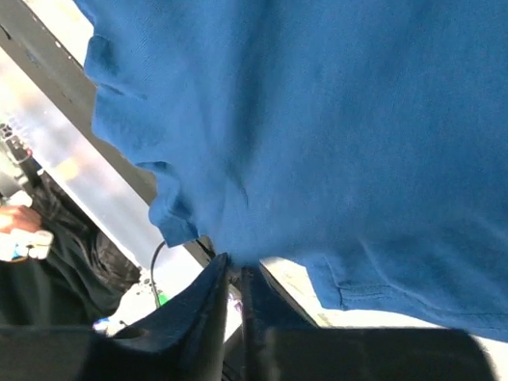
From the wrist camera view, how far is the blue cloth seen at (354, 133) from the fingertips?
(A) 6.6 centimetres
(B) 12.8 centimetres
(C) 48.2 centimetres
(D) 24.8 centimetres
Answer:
(A) 6.6 centimetres
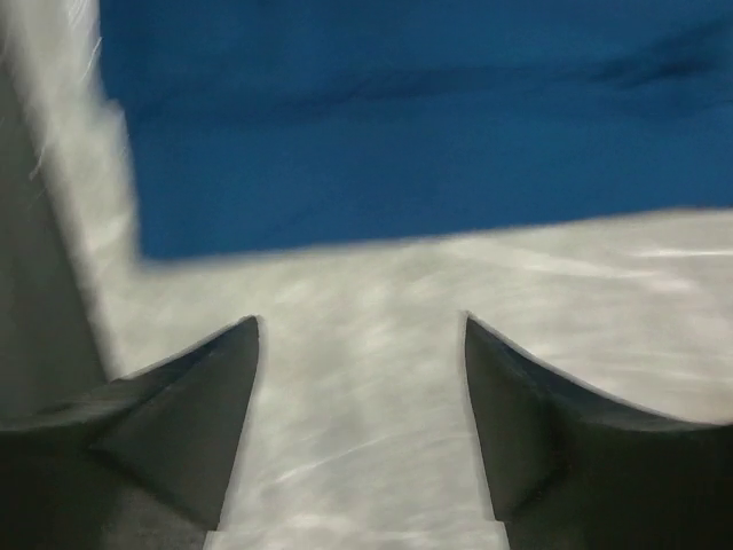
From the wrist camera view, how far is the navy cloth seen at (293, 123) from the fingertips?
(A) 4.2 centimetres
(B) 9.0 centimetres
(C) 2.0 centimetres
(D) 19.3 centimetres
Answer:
(D) 19.3 centimetres
